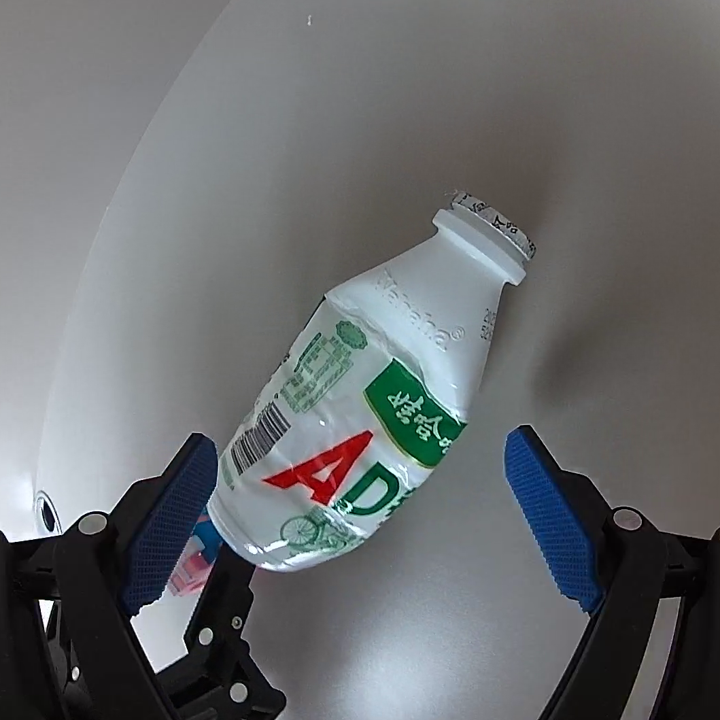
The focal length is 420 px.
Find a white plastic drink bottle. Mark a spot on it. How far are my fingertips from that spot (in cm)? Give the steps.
Where the fingertips would meet: pixel (362, 441), depth ≈ 12.9 cm
White plastic drink bottle: pixel (360, 399), depth ≈ 11.6 cm
Ahead = object depth - fingertip depth = 11.6 - 12.9 = -1.3 cm
Right of the fingertips ≈ -0.1 cm
Down from the fingertips ≈ -1.6 cm
Total distance = √(ahead² + right² + down²) = √((-1.3)² + (-0.1)² + (-1.6)²) = 2.1 cm
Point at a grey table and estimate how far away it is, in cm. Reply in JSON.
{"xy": [665, 139], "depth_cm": 11.6}
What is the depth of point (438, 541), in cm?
13.3
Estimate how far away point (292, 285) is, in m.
0.174
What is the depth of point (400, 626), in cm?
13.3
